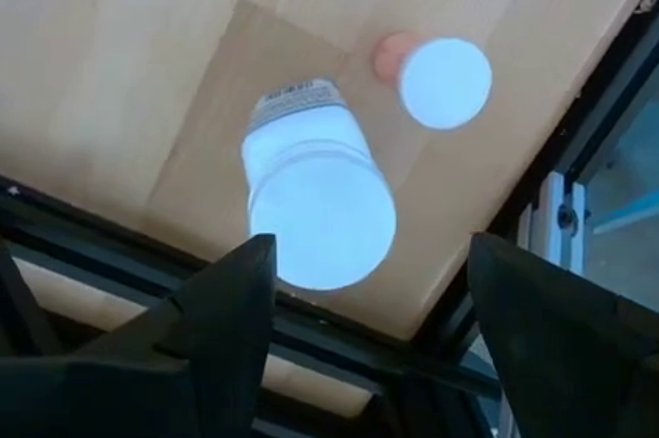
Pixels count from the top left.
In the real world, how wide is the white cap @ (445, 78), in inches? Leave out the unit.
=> 1.0
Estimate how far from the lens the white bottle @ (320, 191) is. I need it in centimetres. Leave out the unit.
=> 12.8
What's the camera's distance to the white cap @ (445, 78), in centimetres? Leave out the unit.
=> 14.2
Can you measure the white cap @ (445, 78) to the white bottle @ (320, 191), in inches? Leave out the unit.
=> 1.9
